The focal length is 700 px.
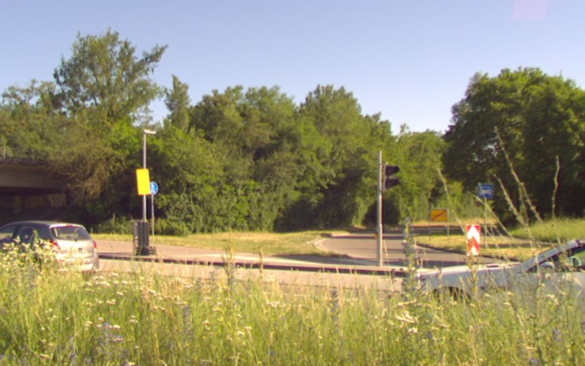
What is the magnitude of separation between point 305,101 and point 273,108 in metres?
6.67

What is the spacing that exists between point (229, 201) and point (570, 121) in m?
25.5

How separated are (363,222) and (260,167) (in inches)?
822

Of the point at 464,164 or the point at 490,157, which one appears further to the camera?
the point at 490,157

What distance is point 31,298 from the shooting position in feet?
19.4

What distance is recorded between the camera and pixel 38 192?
68364 millimetres

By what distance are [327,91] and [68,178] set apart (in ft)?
93.6

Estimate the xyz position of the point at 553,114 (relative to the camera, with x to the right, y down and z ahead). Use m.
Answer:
(17.45, -4.46, 50.40)

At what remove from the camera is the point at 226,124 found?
65.8 meters

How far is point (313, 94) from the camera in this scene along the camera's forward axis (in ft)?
255

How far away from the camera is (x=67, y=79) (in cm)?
5772

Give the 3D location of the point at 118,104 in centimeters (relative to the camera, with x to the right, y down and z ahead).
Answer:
(-1523, -669, 5960)

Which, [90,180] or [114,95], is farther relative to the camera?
[90,180]

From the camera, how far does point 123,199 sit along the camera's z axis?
56.7m

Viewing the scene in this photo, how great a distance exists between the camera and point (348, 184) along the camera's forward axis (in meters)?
74.9

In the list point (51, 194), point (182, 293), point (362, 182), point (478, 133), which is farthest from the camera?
point (362, 182)

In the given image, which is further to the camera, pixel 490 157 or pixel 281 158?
pixel 490 157

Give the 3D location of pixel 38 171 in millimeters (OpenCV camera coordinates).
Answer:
(-22309, -990, 58593)

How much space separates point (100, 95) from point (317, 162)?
22260 mm

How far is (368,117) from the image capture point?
81851 millimetres

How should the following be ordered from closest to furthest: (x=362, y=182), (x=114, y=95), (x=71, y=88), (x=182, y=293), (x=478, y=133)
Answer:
1. (x=182, y=293)
2. (x=114, y=95)
3. (x=71, y=88)
4. (x=478, y=133)
5. (x=362, y=182)

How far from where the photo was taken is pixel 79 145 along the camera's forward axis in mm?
52633

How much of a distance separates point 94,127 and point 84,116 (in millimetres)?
8975
